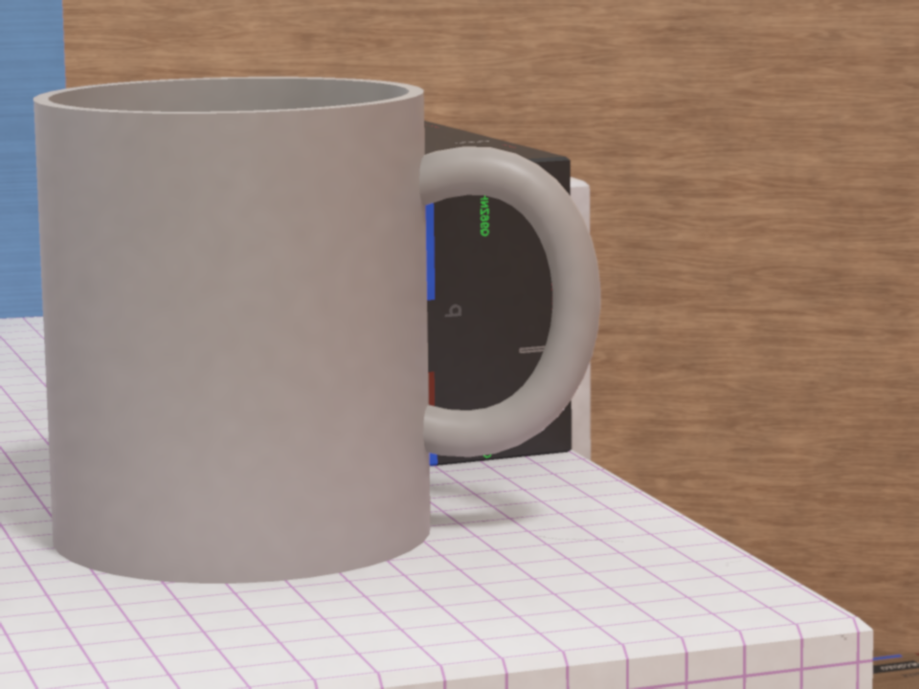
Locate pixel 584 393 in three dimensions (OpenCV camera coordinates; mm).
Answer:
(114, 45, 2379)

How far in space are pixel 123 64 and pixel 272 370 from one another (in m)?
3.056

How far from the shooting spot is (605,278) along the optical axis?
11.257ft

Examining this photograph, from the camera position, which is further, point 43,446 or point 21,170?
point 21,170

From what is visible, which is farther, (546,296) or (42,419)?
(42,419)

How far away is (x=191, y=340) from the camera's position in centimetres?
51.5

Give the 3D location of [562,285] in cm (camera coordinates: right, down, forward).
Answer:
(2.1, -1.2, 54.2)

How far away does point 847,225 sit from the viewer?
131.88 inches

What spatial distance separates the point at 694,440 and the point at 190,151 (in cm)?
296.5

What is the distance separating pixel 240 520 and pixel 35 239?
32.3 cm

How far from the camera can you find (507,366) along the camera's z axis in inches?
24.51

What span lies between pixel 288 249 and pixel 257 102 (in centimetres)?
7.9

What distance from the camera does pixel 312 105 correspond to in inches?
22.86

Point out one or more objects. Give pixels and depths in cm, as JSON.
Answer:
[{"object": "mug", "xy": [265, 322], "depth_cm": 51.5}]

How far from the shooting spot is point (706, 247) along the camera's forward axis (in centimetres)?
339.4

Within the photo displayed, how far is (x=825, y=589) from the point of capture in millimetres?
3445

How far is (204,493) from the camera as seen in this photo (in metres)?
0.520

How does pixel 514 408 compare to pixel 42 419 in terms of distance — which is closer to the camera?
pixel 514 408
